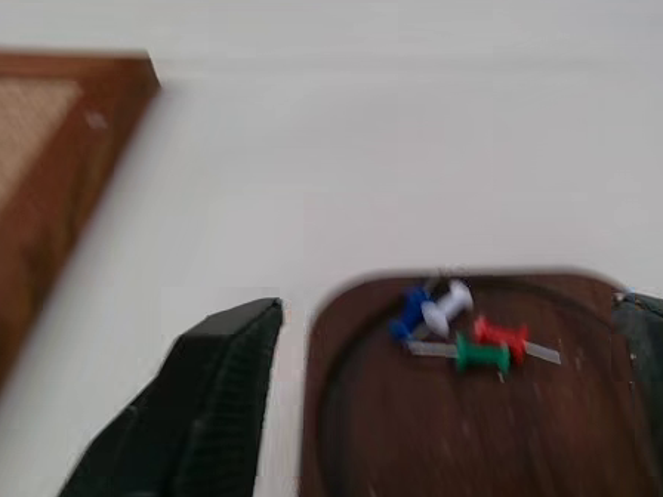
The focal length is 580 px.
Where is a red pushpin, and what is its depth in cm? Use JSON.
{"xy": [489, 333], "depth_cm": 15.4}
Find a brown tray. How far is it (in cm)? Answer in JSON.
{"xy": [28, 130], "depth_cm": 19.6}
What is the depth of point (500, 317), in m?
0.158
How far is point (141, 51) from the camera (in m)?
0.248
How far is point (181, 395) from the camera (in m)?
0.069
